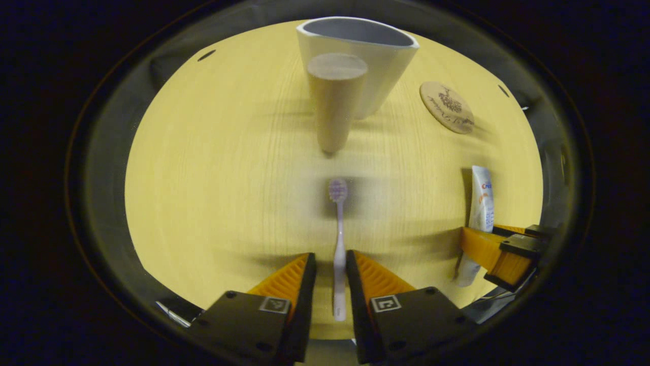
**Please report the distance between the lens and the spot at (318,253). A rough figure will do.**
about 0.11 m

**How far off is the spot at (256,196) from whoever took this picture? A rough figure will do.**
about 0.11 m

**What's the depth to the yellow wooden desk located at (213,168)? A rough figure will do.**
about 0.12 m

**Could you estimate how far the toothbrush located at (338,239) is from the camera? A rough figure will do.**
about 0.11 m

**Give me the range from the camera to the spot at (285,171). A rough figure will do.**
about 0.12 m

